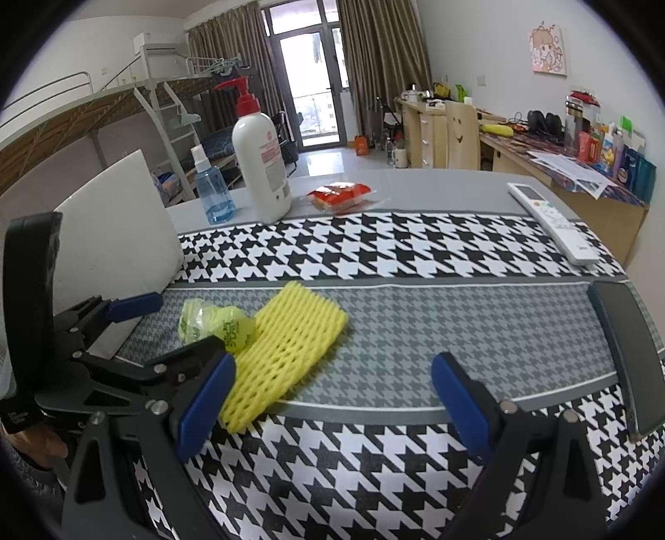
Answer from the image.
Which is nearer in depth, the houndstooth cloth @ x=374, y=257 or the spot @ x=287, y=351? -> spot @ x=287, y=351
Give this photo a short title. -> Gripper over a patterned tabletop
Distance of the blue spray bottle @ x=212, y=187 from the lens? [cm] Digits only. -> 33.0
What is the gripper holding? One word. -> Nothing
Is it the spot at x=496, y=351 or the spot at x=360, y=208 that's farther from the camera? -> spot at x=360, y=208
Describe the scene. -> A gripper with blue pads reaches over a table covered with a black, white and grey houndstooth cloth. On the table are a yellow textured sponge, a green packet, a spray bottle, a pump bottle, a red packet, a white remote-like device and a dark phone-like object. Behind it is a room with a loft bed, cluttered desks, brown curtains and a glass door.
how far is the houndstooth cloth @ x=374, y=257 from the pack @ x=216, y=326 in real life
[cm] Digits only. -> 15.3
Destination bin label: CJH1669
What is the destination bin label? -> The destination bin label is CJH1669.
